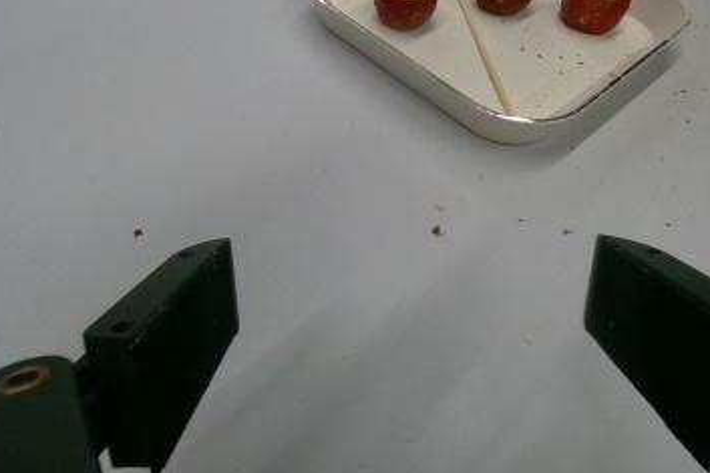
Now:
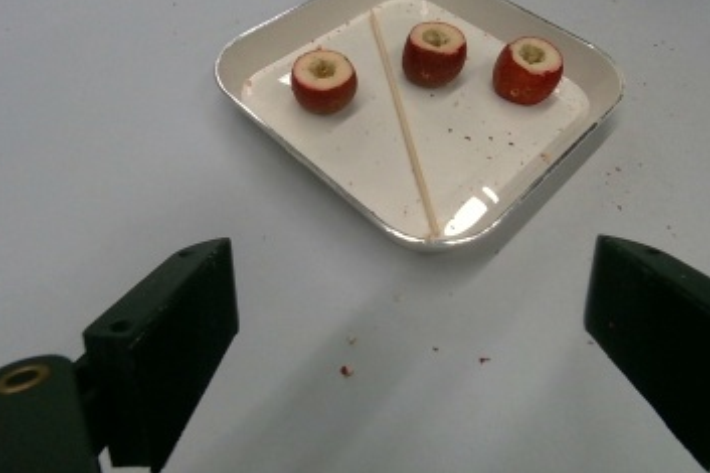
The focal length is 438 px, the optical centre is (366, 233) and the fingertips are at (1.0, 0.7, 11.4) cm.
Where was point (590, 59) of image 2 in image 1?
out of view
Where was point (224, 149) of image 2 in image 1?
[310, 53]
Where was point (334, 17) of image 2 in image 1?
out of view
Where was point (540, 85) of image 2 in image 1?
[609, 11]
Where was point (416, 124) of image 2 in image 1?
[490, 43]
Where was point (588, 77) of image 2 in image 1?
[652, 13]
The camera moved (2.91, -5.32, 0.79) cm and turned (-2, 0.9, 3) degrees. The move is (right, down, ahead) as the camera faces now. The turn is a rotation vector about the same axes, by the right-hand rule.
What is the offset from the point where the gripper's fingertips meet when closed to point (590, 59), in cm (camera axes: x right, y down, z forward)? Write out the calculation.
Same point in image 1: out of view, so can't triangulate
Estimated depth ~ 21.4 cm
Right of the camera = (x - centre x) * depth / focal length = (590 - 366) * 21.4 / 438 = 10.9 cm
Down from the camera = (y - centre y) * depth / focal length = (59 - 233) * 21.4 / 438 = -8.5 cm
Offset = (right, down, depth) - fingertips = (10.9, -8.5, 21.4) - (1.0, 0.7, 11.4) = (9.9, -9.2, 10.0) cm
If I closed now, would that point be between the fingertips? no
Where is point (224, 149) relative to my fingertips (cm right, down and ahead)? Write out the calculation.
Same point in image 1: (310, 53)
Lens distortion: small
Without the rotation = (310, 53) rotated by (2, -0.9, -3) degrees = (292, 38)
Disparity in y = 38 - 149 = -111 px
Pixels from centre = 38 - 233 = -195 px
Depth = (focal length * move down - pixels from centre * move ahead) / disparity = (438 * (-5.32) - (-195) * 0.79) / (-111) = (-2330.16 - (-154.05)) / (-111) = -2176.11 / (-111) = 19.6 cm
Right of the camera = (x - centre x) * depth / focal length = (224 - 366) * 19.6 / 438 = -6.4 cm
Down from the camera = (y - centre y) * depth / focal length = (149 - 233) * 19.6 / 438 = -3.8 cm
Offset = (right, down, depth) - fingertips = (-6.4, -3.8, 19.6) - (1.0, 0.7, 11.4) = (-7.4, -4.5, 8.2) cm
If I closed now, would that point be between the fingertips? no
